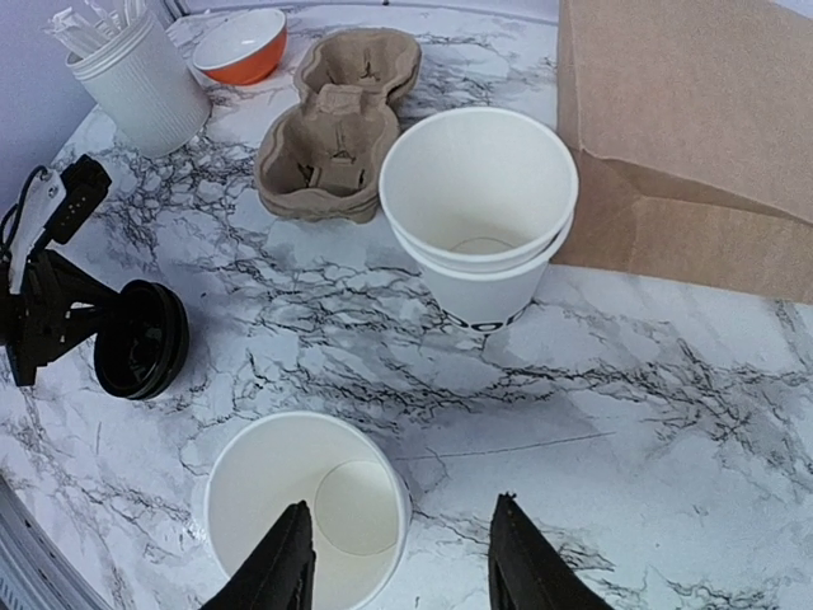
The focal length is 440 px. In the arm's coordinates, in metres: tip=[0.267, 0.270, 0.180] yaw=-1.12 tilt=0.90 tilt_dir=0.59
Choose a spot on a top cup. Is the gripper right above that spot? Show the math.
Top cup: pixel (478, 184)
Spot straight below the gripper: (447, 504)
Gap right in the image ≈ 0.032 m
Gap up in the image ≈ 0.165 m
Image right, in the arm's axes = (cos(yaw), sin(yaw)) = (cos(-1.12), sin(-1.12)) = (0.436, -0.900)
Image up, in the arm's axes = (-sin(yaw), cos(yaw)) = (0.900, 0.436)
Move = gap right × image right + gap up × image up = 0.032 × (0.436, -0.900) + 0.165 × (0.900, 0.436) = (0.162, 0.043) m
Goal = tip + move = (0.267, 0.270) + (0.162, 0.043) = (0.429, 0.313) m
Length of the move = √(0.162² + 0.043²) = 0.168 m
Lined up (within 0.02 m)? 0.168 ≥ 0.02, so no
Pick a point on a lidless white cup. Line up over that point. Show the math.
Lidless white cup: pixel (295, 456)
Spot straight below the gripper: (447, 504)
Gap right in the image ≈ -0.073 m
Gap up in the image ≈ 0.025 m
Image right, in the arm's axes = (cos(yaw), sin(yaw)) = (cos(-1.12), sin(-1.12)) = (0.436, -0.900)
Image up, in the arm's axes = (-sin(yaw), cos(yaw)) = (0.900, 0.436)
Move = gap right × image right + gap up × image up = -0.073 × (0.436, -0.900) + 0.025 × (0.900, 0.436) = (-0.009, 0.077) m
Goal = tip + move = (0.267, 0.270) + (-0.009, 0.077) = (0.258, 0.347) m
Length of the move = √((-0.009)² + 0.077²) = 0.078 m
Lined up before moving (within 0.02 m)? 0.078 ≥ 0.02, so no
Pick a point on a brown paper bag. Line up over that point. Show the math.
Brown paper bag: pixel (687, 94)
Spot straight below the gripper: (447, 504)
Gap right in the image ≈ 0.170 m
Gap up in the image ≈ 0.203 m
Image right, in the arm's axes = (cos(yaw), sin(yaw)) = (cos(-1.12), sin(-1.12)) = (0.436, -0.900)
Image up, in the arm's axes = (-sin(yaw), cos(yaw)) = (0.900, 0.436)
Move = gap right × image right + gap up × image up = 0.170 × (0.436, -0.900) + 0.203 × (0.900, 0.436) = (0.257, -0.064) m
Goal = tip + move = (0.267, 0.270) + (0.257, -0.064) = (0.524, 0.206) m
Length of the move = √(0.257² + (-0.064)²) = 0.265 m
Lined up before moving (within 0.02 m)? 0.265 ≥ 0.02, so no
